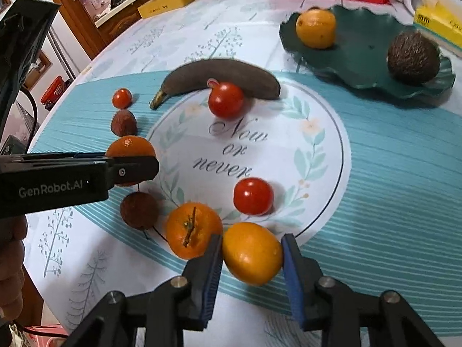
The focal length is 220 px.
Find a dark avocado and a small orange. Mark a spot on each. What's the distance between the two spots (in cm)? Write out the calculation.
Dark avocado: pixel (412, 55), depth ≈ 15.3 cm
Small orange: pixel (251, 250), depth ≈ 10.4 cm
Offset in the image plane ≈ 23.0 cm
Depth offset = 15.3 − 10.4 = 4.9 cm
Distance = √(offset in the image plane² + depth offset²) = √(23.0² + 4.9²) = 23.5 cm
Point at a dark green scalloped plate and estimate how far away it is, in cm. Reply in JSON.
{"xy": [364, 34], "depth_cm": 24.2}
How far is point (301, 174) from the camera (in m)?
0.17
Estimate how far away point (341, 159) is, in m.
0.17
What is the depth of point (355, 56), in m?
0.22
